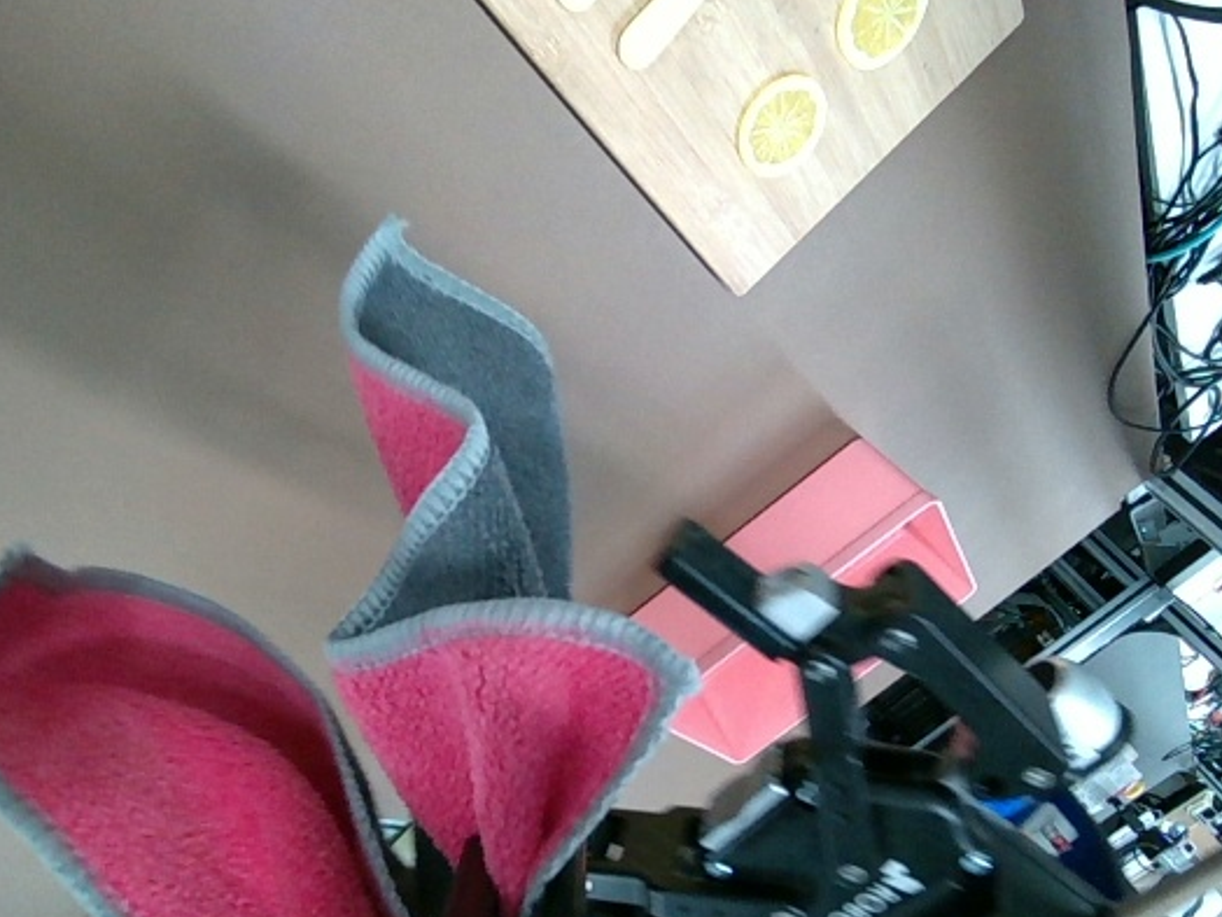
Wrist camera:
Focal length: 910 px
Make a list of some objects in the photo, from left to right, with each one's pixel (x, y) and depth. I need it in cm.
- lemon slice: [784, 120]; 53.5 cm
- pink plastic bin: [857, 514]; 81.6 cm

